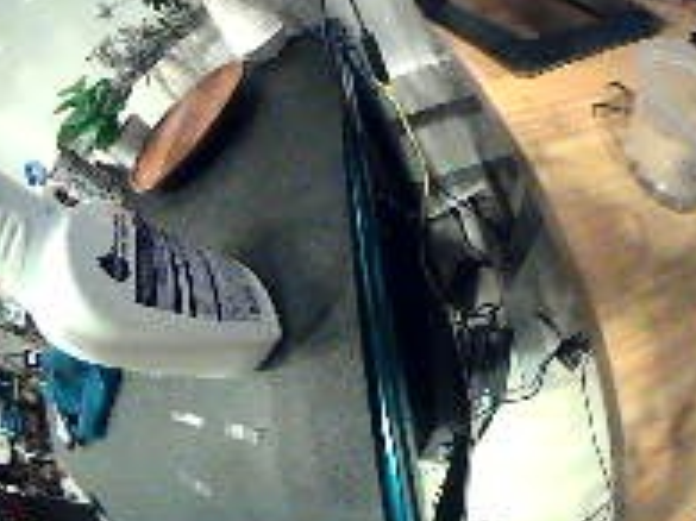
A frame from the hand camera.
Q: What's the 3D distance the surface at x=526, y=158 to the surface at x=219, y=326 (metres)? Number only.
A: 0.233
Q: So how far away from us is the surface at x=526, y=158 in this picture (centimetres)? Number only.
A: 16.4
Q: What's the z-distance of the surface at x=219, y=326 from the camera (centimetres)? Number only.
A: 13.8
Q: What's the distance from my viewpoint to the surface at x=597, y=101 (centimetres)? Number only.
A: 14.5
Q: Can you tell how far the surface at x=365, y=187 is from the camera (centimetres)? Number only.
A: 23.2
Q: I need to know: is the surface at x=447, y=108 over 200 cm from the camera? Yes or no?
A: no
